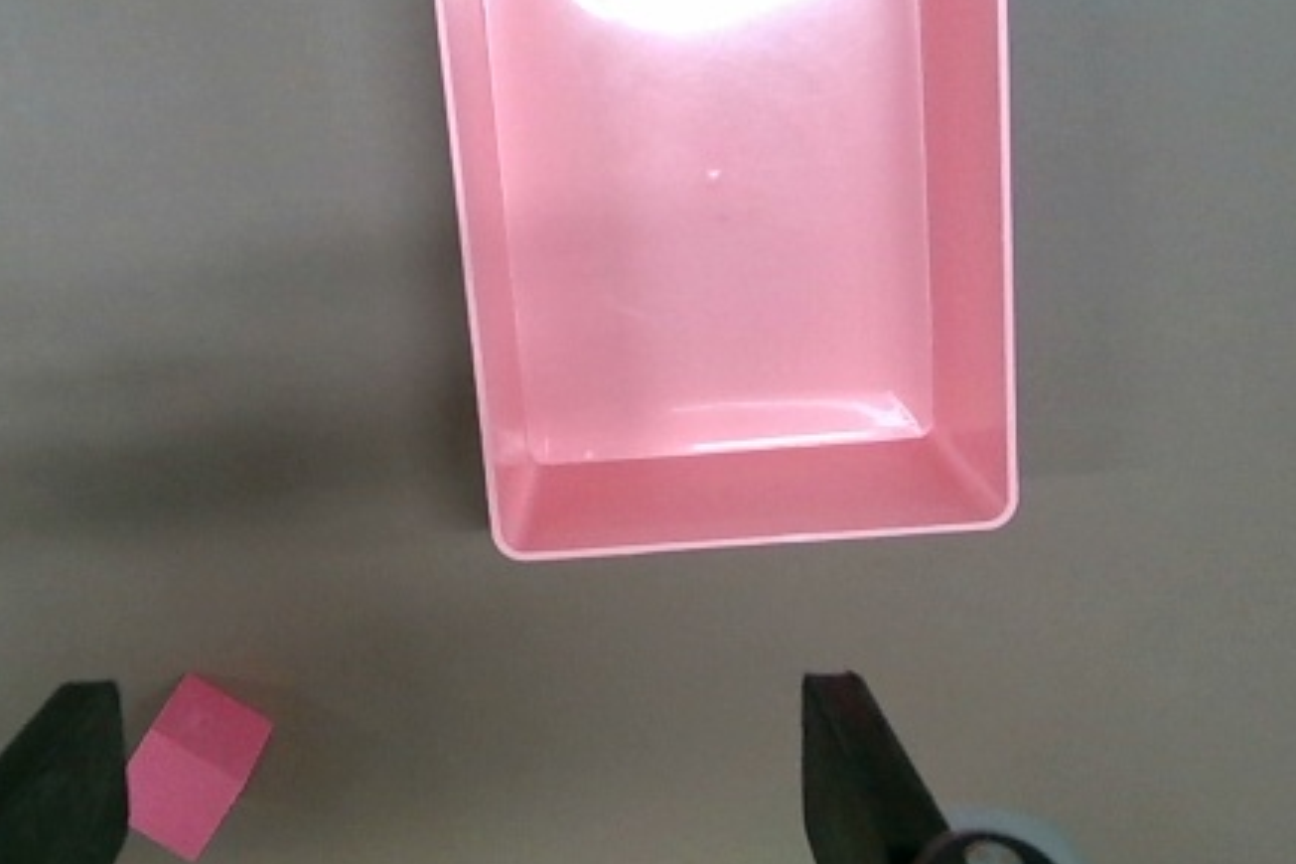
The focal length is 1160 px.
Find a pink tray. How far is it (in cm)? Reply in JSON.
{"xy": [728, 111], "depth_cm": 59.4}
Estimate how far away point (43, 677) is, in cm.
68.3
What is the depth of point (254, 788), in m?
0.689
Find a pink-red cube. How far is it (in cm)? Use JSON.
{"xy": [192, 767], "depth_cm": 62.1}
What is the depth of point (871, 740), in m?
0.129
